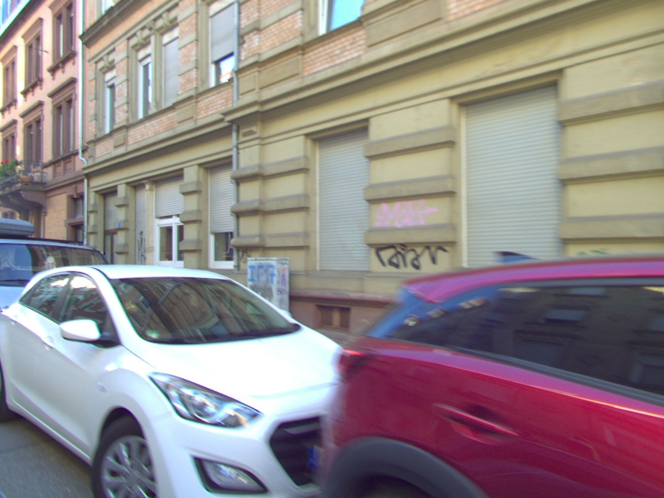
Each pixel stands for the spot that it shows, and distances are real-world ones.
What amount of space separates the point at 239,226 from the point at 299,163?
2110 mm

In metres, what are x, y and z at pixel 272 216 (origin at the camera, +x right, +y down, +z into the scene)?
(-1.13, -0.59, 8.60)

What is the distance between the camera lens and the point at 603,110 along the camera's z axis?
16.2 feet

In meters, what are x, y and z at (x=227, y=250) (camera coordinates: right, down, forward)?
(-2.51, 0.04, 10.94)

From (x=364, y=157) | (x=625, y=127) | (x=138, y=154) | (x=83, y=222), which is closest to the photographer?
(x=625, y=127)

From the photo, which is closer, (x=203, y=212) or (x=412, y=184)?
(x=412, y=184)

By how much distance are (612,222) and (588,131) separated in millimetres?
1013

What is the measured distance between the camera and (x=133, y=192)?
13.1m

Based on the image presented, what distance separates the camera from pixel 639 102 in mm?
4727

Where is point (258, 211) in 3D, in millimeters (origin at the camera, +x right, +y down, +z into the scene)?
(-1377, -690, 8568)

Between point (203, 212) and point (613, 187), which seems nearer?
point (613, 187)

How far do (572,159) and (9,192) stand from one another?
23272mm

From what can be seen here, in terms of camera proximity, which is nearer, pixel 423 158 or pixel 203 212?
pixel 423 158

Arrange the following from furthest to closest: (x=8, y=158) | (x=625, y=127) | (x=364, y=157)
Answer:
(x=8, y=158) > (x=364, y=157) > (x=625, y=127)

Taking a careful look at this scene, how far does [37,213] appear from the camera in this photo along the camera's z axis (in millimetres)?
18253

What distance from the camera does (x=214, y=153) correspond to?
9.96 m

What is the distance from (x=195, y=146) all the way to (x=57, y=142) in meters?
9.57

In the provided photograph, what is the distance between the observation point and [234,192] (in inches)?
396

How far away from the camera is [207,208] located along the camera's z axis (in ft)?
34.7

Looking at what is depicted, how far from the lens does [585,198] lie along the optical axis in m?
5.13

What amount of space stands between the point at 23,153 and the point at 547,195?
832 inches

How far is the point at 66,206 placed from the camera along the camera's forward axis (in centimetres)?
1580

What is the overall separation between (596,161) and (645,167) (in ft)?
1.47
